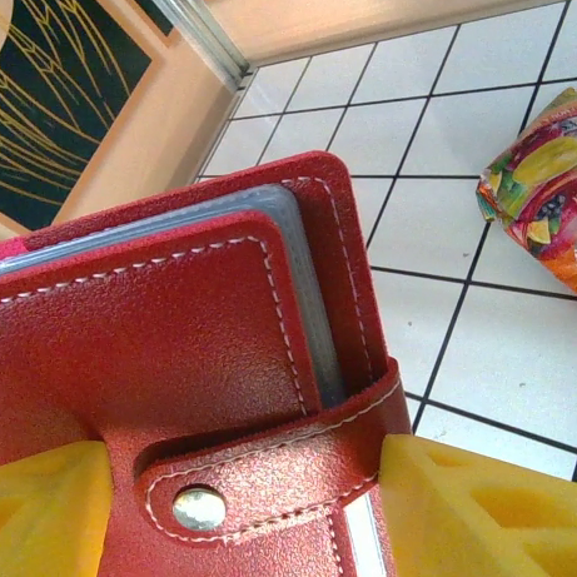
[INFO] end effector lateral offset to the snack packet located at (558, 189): right 21.8 centimeters
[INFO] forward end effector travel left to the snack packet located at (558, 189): 25.6 centimeters
